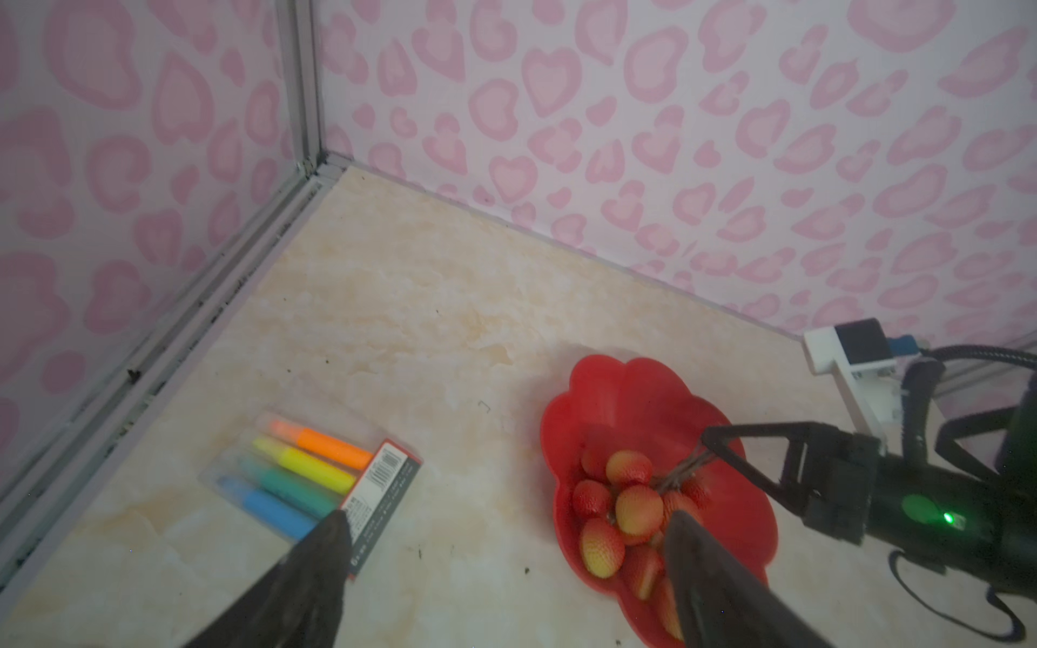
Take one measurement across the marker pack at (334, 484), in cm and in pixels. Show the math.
Real size ≈ 13.7 cm
Edges: (248, 427), (389, 521)
Apparent size = √((389 - 248)² + (521 - 427)²) = 169 px
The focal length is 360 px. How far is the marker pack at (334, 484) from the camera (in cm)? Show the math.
Depth = focal length × real size / apparent size = 360 × 13.7 / 169 = 29.2 cm
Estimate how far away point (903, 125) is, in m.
0.430
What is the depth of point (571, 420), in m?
0.377
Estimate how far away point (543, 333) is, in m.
0.468
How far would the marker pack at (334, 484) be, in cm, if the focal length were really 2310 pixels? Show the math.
Depth = focal length × real size / apparent size = 2310 × 13.7 / 169 = 187.3 cm
